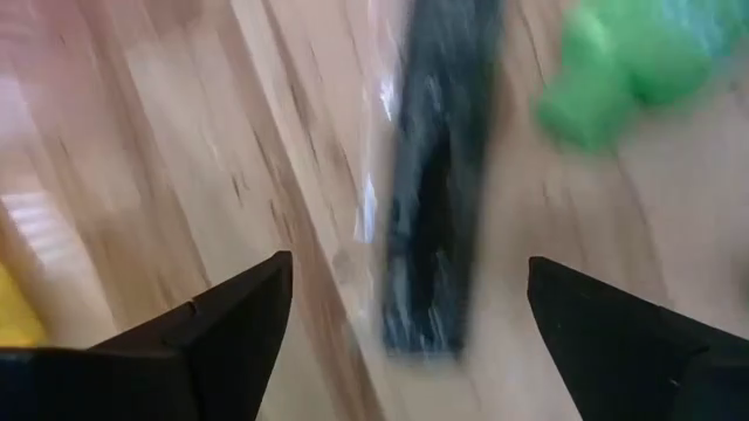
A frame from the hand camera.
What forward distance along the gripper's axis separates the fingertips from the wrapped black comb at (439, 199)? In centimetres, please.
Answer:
1.0cm
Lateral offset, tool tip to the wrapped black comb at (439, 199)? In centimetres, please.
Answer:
Right 0.8cm
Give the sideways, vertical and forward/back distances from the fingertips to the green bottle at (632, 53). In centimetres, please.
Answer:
Right 4.7cm, then up 6.1cm, then back 0.5cm
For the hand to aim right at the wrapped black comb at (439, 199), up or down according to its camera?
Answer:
Up
